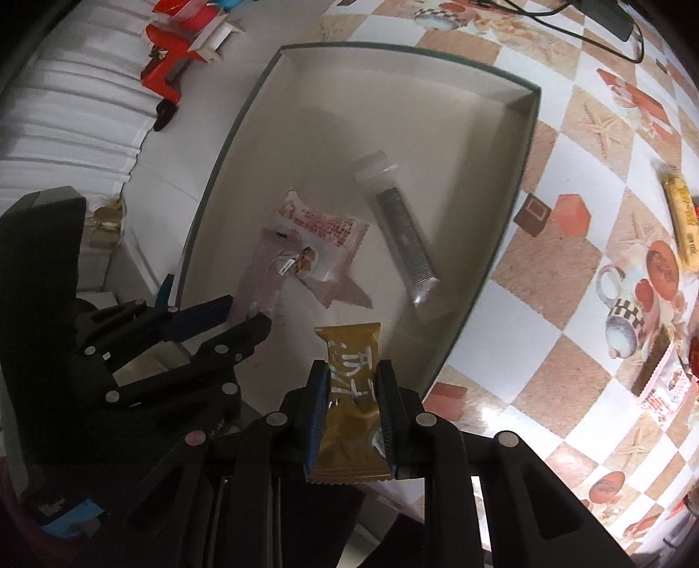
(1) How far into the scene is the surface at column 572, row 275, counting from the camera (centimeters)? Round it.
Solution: 14
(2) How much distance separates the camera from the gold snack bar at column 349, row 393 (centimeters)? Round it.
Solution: 11
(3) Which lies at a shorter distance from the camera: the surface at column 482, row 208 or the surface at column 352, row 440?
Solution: surface at column 352, row 440
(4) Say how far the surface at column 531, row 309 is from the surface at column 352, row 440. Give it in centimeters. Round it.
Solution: 14
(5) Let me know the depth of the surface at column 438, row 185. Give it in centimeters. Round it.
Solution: 16
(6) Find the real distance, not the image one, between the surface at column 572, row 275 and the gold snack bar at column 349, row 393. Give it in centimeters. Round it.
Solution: 17
